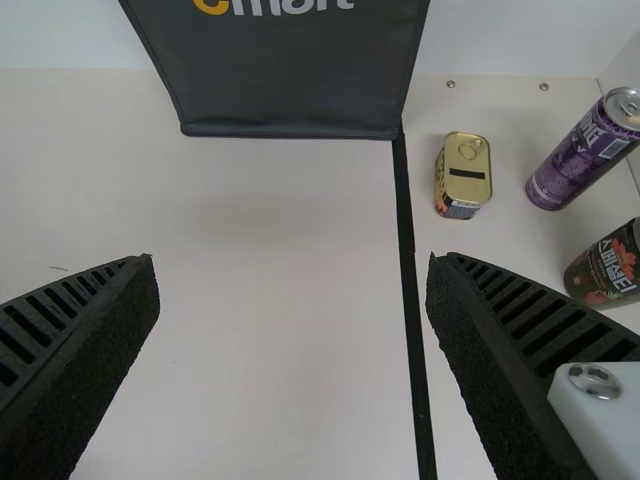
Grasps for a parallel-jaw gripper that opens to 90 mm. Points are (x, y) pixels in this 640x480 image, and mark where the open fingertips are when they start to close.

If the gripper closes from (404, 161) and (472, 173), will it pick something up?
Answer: No

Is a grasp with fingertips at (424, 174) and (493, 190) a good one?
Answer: Yes

